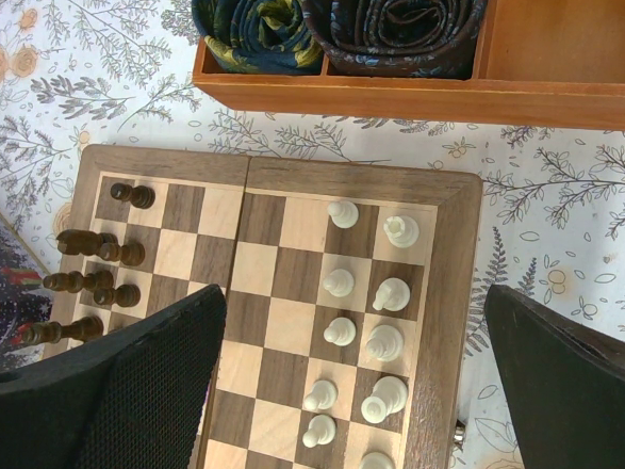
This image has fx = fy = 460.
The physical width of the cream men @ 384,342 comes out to 1.8cm.
